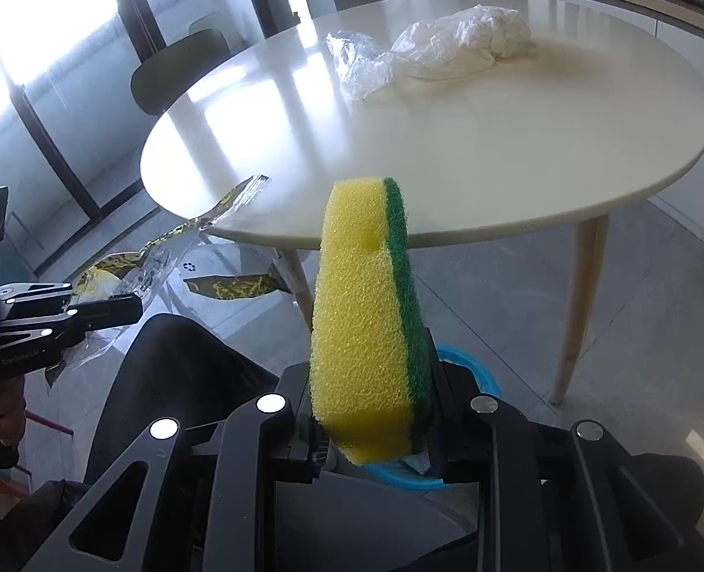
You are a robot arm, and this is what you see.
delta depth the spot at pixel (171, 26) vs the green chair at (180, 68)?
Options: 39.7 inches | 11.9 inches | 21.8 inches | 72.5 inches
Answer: 11.9 inches
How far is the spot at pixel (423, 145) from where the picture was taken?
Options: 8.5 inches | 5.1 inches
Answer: 8.5 inches
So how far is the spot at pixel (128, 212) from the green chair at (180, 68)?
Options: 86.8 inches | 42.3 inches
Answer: 42.3 inches
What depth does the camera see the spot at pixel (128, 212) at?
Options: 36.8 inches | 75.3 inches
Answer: 75.3 inches
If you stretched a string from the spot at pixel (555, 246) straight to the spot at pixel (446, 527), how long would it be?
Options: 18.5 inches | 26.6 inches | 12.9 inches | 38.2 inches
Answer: 38.2 inches
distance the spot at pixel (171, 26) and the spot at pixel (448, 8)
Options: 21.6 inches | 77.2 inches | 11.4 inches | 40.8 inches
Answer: 77.2 inches
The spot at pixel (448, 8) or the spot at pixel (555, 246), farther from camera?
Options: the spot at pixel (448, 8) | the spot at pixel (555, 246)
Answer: the spot at pixel (555, 246)
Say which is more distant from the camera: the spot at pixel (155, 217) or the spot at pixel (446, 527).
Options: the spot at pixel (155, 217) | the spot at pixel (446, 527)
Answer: the spot at pixel (155, 217)
